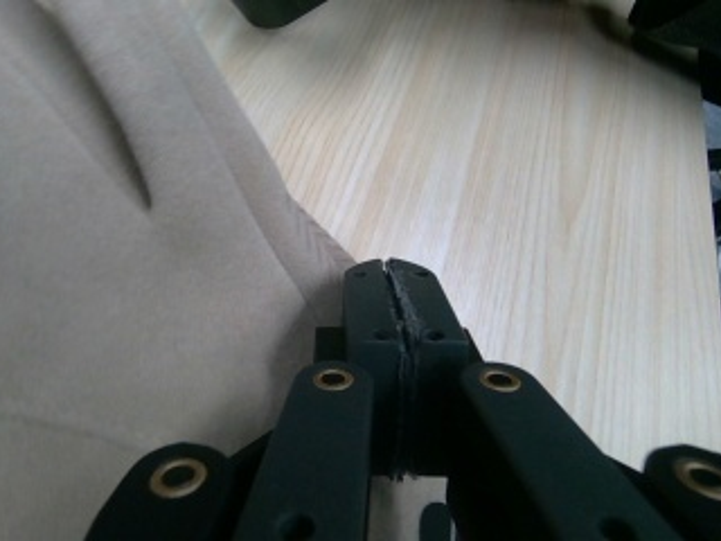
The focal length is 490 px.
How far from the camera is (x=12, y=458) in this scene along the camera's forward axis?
0.074m

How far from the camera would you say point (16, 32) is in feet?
0.363

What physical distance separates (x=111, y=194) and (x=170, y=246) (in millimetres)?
16

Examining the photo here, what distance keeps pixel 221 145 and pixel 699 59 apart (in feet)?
0.840

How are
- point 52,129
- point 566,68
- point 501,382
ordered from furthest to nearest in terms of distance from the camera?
1. point 566,68
2. point 52,129
3. point 501,382

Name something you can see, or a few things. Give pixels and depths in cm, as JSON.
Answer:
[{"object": "glove", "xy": [57, 282], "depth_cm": 10.3}]

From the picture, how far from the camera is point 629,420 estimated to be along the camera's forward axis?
145 mm

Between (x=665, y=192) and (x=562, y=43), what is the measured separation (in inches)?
2.97

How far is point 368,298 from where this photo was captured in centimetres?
9.1

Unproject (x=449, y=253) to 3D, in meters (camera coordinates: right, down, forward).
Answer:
(0.026, -0.005, 0.144)

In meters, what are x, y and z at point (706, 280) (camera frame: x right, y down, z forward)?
(0.126, 0.004, 0.182)

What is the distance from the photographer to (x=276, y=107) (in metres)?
0.143

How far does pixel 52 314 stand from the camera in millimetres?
100

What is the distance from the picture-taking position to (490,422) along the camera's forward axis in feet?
0.204

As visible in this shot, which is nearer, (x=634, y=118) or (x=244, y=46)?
(x=244, y=46)

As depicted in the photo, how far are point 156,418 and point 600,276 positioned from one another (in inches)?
5.53

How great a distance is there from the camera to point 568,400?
13.9 cm

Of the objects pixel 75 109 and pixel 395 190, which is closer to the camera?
pixel 75 109
